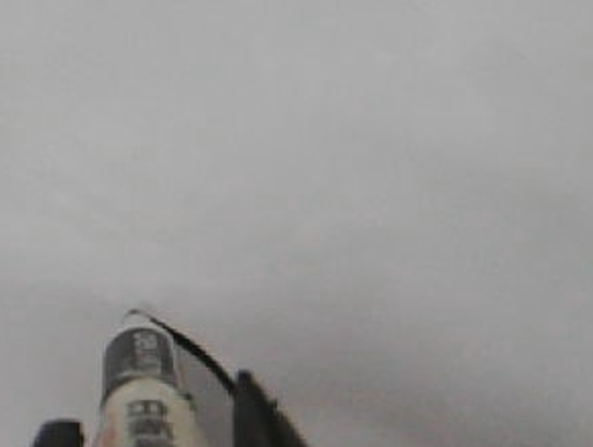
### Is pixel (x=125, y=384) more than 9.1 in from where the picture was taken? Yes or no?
no

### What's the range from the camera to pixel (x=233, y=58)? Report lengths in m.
Roughly 0.185 m.

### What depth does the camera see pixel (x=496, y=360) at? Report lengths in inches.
7.1 in from the camera.

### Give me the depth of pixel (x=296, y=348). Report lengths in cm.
The depth is 20.2 cm.

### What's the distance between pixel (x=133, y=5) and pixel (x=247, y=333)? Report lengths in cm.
Approximately 7.0 cm.

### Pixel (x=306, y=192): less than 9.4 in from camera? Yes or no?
yes

